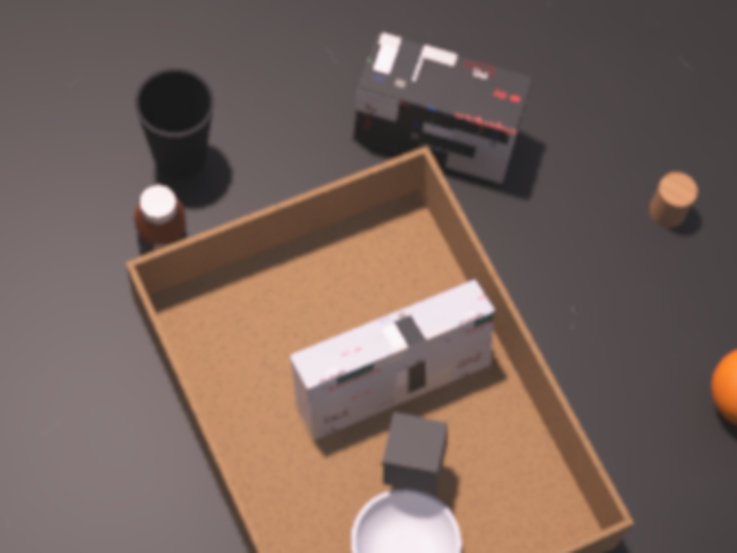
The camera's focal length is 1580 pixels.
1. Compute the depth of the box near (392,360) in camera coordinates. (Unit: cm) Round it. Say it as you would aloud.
one hundred thirty-seven centimetres
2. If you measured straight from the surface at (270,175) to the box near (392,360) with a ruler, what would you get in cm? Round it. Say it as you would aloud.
twenty-seven centimetres
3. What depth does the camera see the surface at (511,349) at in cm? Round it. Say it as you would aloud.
one hundred forty-five centimetres
